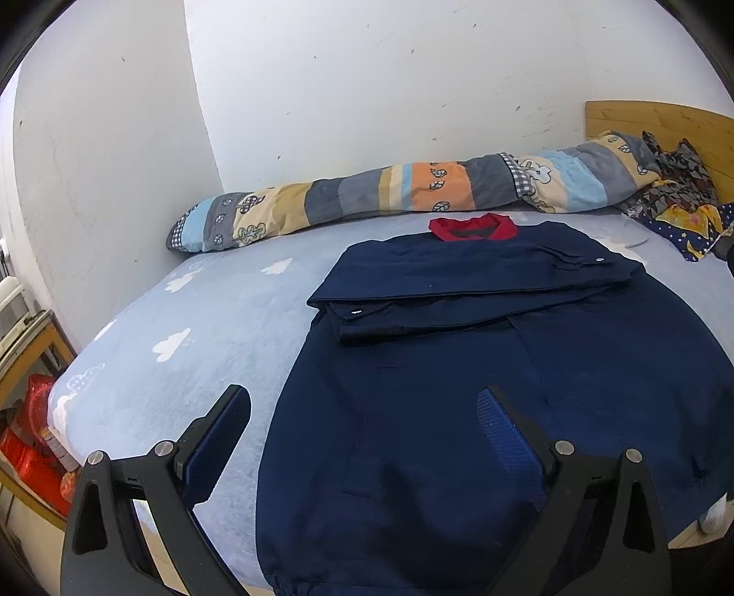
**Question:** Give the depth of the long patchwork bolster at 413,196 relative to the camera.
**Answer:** 28.3 in

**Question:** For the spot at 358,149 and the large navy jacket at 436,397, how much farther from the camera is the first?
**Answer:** 35.8 in

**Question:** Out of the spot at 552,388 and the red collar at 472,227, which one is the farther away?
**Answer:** the red collar at 472,227

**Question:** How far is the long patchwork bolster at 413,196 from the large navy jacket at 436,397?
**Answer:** 24.5 in

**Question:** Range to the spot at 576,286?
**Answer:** 11.9 in

